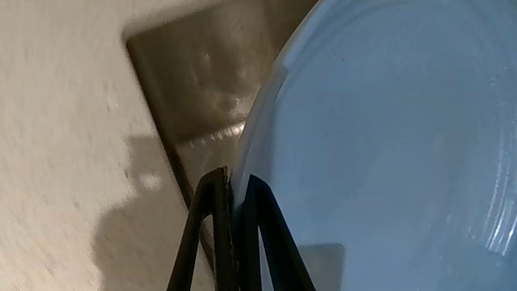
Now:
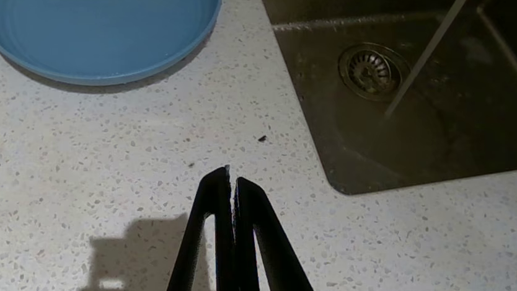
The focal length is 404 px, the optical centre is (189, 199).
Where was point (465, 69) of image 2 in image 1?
hidden
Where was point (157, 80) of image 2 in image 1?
out of view
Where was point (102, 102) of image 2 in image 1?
out of view
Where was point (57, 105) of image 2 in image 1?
out of view
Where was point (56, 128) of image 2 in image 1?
out of view
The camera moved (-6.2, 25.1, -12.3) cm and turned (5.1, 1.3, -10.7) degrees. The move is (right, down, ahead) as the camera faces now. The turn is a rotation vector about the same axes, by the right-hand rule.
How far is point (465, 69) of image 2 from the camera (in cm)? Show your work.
In image 1: hidden, so can't triangulate
Depth ≈ 62.5 cm
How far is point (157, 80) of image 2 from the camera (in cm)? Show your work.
In image 1: out of view, so can't triangulate
Depth ≈ 32.4 cm
